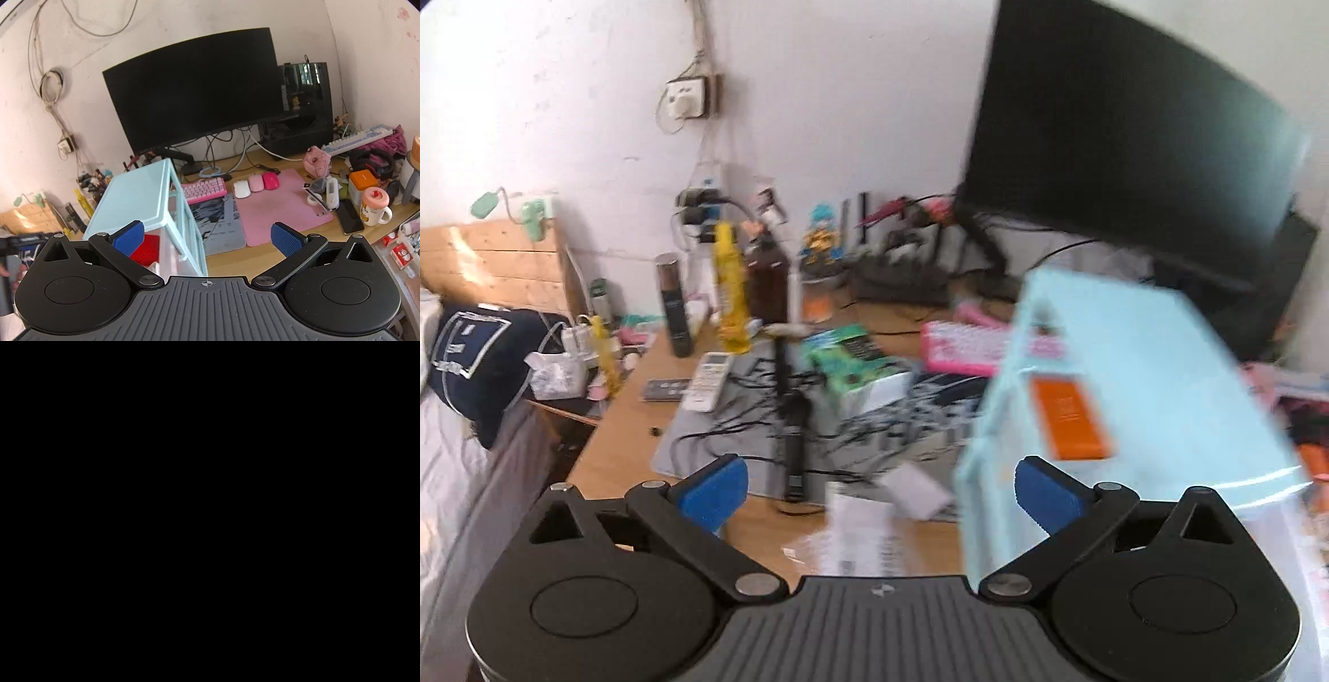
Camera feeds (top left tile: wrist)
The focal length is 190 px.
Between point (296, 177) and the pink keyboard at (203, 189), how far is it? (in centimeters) 37 centimeters
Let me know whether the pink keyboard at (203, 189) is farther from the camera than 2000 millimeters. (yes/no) No
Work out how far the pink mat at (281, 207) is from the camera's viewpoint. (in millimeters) About 605 millimeters from the camera.
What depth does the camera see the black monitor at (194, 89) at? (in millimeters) About 587 millimeters from the camera.
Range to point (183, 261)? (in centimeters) The camera is 32 centimeters from point (183, 261).
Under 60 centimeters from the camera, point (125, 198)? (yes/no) Yes
